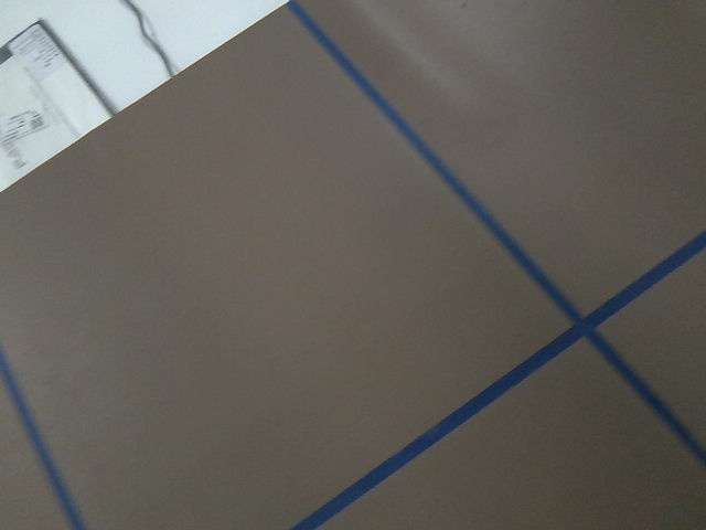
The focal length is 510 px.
The spot at pixel (x=619, y=489) or the spot at pixel (x=18, y=53), which one's closer?
Answer: The spot at pixel (x=619, y=489)
How far is it from the spot at pixel (x=660, y=278) over to the spot at pixel (x=22, y=422)? A rough figure will do.
Answer: 51 cm
Based on this photo, what's the distance between the spot at pixel (x=81, y=257) and the spot at pixel (x=619, y=489)? A rough figure will do.
Answer: 46 cm
which one closer to camera, the spot at pixel (x=205, y=442) or the spot at pixel (x=81, y=257)?
Answer: The spot at pixel (x=205, y=442)
I want to know how far the spot at pixel (x=18, y=53) is from the spot at pixel (x=205, y=442). A rough figure will do.
Answer: 60 cm
Where along the depth axis is the spot at pixel (x=618, y=108), counting from the camera? A rough figure will do.
Answer: 41 cm
